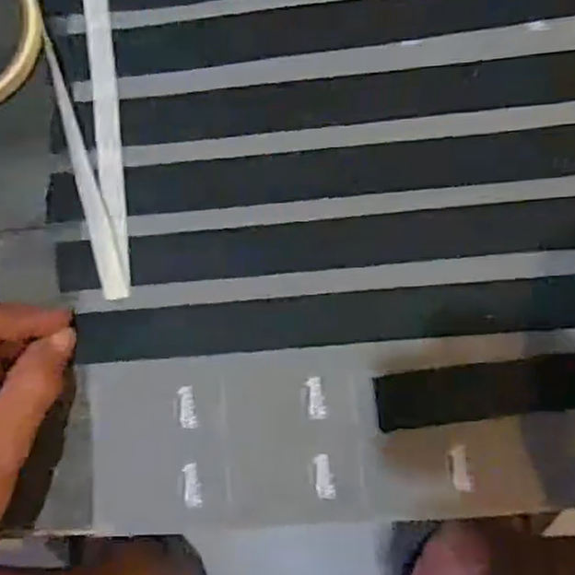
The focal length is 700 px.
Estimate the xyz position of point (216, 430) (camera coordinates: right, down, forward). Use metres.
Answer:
(-0.035, 0.068, 0.337)

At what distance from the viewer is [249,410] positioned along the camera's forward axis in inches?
13.33

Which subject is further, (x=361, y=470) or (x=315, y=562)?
(x=315, y=562)

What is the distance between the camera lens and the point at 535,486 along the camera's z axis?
33.6 cm

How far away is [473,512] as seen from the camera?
335 mm

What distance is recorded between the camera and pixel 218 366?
0.34 m

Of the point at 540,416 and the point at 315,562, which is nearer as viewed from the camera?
the point at 540,416

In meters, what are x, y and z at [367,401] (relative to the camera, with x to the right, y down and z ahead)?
(0.036, 0.054, 0.342)

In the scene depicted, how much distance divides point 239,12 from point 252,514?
0.26 metres

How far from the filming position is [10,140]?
1.140ft

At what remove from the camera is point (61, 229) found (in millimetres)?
344

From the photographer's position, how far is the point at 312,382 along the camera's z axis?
0.34m

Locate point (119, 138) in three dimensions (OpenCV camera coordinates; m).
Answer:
(-0.087, -0.076, 0.349)

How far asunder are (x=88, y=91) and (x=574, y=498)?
303 mm

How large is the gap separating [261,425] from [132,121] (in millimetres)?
166

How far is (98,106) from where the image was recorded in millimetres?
348

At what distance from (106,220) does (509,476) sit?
0.23 metres

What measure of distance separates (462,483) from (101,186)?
0.22 m

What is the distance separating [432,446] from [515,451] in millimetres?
37

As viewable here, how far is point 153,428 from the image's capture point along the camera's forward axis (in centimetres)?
33.8
